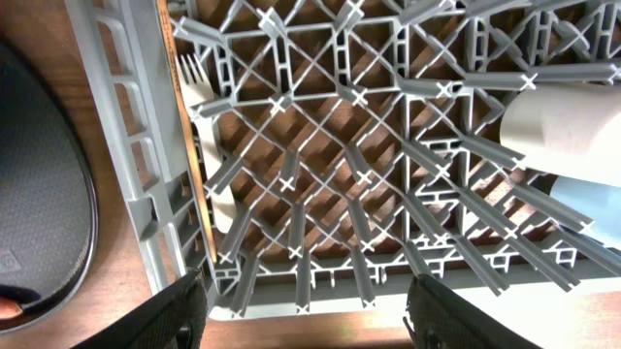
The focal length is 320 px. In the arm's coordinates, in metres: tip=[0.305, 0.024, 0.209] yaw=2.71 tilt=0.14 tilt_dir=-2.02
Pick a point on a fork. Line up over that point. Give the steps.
Fork: at (197, 92)
Where the gripper would land: (308, 146)
Offset right in the image ≈ -0.091 m
Offset up in the image ≈ 0.053 m
Image right, in the arm's axes = (cos(yaw), sin(yaw)) = (cos(2.71), sin(2.71)) = (-0.908, 0.418)
Image up, in the arm's axes = (-sin(yaw), cos(yaw)) = (-0.418, -0.908)
Move = offset right · image right + offset up · image up = -0.091 · (-0.908, 0.418) + 0.053 · (-0.418, -0.908) = (0.060, -0.086) m
Goal = tip + move = (0.305, 0.024) + (0.060, -0.086) = (0.365, -0.062) m
Distance to move = √(0.060² + (-0.086)²) = 0.105 m
Already lined up (within 0.02 m)? 0.105 ≥ 0.02, so no
